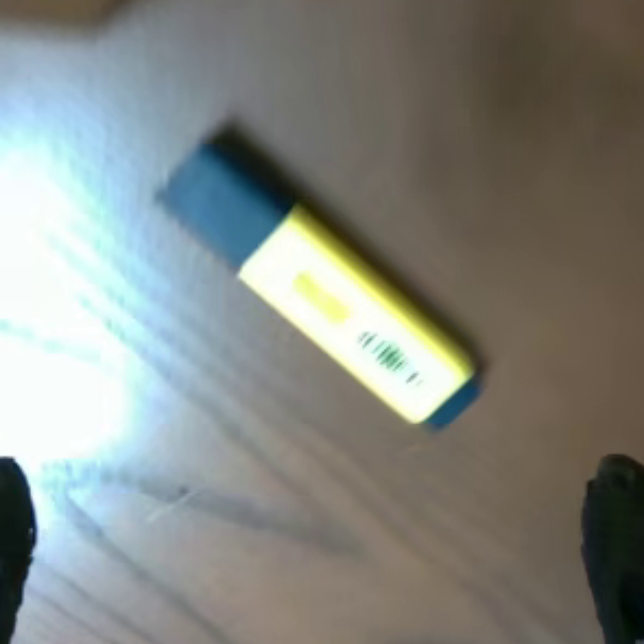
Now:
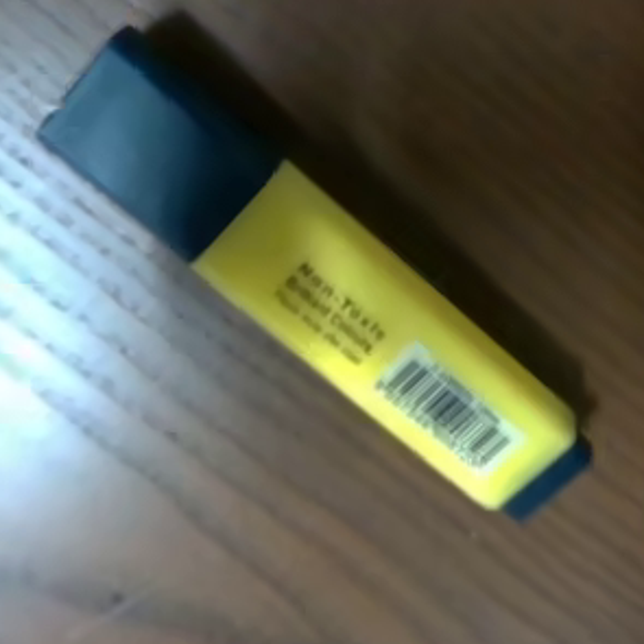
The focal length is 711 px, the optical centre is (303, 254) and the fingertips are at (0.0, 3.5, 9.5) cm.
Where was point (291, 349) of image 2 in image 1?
[294, 324]
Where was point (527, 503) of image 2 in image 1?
[438, 421]
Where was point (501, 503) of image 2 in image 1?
[420, 419]
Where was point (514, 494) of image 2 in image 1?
[428, 414]
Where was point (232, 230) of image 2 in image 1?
[261, 251]
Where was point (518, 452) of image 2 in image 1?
[432, 388]
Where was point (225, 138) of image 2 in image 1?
[262, 200]
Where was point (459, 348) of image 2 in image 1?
[398, 323]
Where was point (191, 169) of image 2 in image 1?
[240, 217]
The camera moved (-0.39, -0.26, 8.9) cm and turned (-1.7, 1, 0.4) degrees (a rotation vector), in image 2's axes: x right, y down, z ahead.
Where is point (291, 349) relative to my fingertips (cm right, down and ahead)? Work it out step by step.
Match in image 1: (294, 324)
Lens distortion: small
With the camera's turn undone = (294, 324) rotated by (1.7, -1, -0.4) degrees = (282, 303)
Parallax in y = 303 - 349 = -46 px
Pixels from centre = 303 - 254 = 49 px
Depth = (focal length * move down - pixels from centre * move ahead) / parallax = (711 * (-0.26) - 49 * 8.9) / (-46) = (-184.86 - 436.1) / (-46) = -620.96 / (-46) = 13.5 cm
Right of the camera = (x - centre x) * depth / focal length = (291 - 303) * 13.5 / 711 = -0.2 cm
Down from the camera = (y - centre y) * depth / focal length = (349 - 254) * 13.5 / 711 = 1.8 cm
From the fingertips = (right, down, depth) - fingertips = (-0.2, 1.8, 13.5) - (0.0, 3.5, 9.5) = (-0.2, -1.7, 4.0) cm
If I closed now, would that point be between the fingertips? no
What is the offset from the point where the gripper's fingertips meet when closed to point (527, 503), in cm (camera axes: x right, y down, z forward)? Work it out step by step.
Match in image 1: (438, 421)
Lens distortion: small
With the camera's turn undone = (438, 421) rotated by (1.7, -1, -0.4) degrees = (425, 398)
Parallax in y = 398 - 503 = -105 px
Pixels from centre = 398 - 254 = 144 px
Depth = (focal length * move down - pixels from centre * move ahead) / parallax = (711 * (-0.26) - 144 * 8.9) / (-105) = (-184.86 - 1281.6) / (-105) = -1466.46 / (-105) = 14.0 cm
Right of the camera = (x - centre x) * depth / focal length = (527 - 303) * 14.0 / 711 = 4.4 cm
Down from the camera = (y - centre y) * depth / focal length = (503 - 254) * 14.0 / 711 = 4.9 cm
From the fingertips = (right, down, depth) - fingertips = (4.4, 4.9, 14.0) - (0.0, 3.5, 9.5) = (4.4, 1.4, 4.5) cm
If I closed now, would that point be between the fingertips? no
